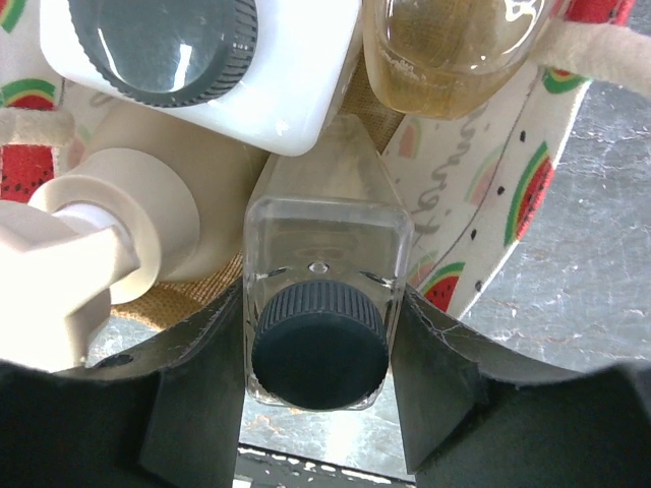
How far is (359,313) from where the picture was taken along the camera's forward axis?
102mm

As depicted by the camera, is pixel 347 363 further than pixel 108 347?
No

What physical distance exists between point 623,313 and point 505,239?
0.790 ft

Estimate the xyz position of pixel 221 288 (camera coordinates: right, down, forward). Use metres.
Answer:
(-0.046, 0.019, 0.175)

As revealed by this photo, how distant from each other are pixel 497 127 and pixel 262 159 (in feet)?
0.294

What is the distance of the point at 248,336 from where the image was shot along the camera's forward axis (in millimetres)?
121

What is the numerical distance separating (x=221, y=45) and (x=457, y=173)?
111mm

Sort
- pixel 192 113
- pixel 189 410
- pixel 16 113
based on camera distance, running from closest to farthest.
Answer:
pixel 189 410 → pixel 192 113 → pixel 16 113

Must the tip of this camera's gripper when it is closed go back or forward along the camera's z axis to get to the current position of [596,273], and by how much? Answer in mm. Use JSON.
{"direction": "forward", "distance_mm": 130}

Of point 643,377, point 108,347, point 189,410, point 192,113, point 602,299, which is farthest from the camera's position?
point 108,347

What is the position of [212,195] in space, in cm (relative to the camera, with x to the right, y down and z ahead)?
(-4.0, -1.7, 13.8)

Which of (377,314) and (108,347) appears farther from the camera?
(108,347)

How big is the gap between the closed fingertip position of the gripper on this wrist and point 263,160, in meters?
0.058

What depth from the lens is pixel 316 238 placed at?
4.23 inches

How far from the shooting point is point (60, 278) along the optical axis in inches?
2.78

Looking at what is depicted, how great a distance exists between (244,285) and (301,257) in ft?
0.064

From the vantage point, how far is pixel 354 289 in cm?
10.8

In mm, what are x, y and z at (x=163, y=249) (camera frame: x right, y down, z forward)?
(-48, 1, 117)

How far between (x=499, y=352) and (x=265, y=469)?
38.0 cm

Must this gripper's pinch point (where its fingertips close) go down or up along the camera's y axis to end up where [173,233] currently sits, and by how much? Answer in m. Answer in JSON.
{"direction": "up", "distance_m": 0.020}

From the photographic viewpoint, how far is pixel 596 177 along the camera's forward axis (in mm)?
253

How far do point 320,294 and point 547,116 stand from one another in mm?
81

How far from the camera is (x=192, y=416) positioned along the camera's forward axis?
3.07 inches

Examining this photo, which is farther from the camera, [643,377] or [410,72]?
[410,72]

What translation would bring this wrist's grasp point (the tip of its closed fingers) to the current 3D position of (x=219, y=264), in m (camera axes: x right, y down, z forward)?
(-0.041, -0.009, 0.010)

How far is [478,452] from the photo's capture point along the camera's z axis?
0.065 metres

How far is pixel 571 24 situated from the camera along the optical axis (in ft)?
0.319
